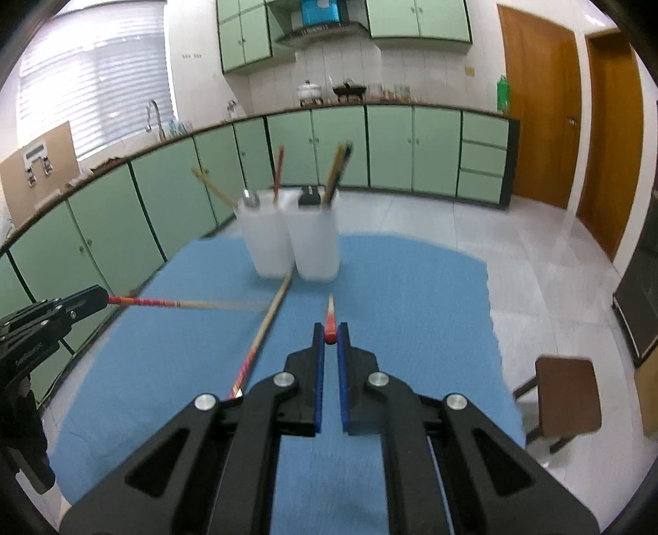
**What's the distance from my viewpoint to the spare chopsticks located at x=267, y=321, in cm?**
About 32.3cm

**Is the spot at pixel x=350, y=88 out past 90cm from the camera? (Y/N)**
Y

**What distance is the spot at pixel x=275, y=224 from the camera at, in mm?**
About 340mm

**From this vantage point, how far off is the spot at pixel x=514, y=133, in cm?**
About 123.3cm

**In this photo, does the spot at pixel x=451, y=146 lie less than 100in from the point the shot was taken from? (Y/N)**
Y

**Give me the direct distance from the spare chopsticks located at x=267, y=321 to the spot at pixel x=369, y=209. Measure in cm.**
About 158.1cm

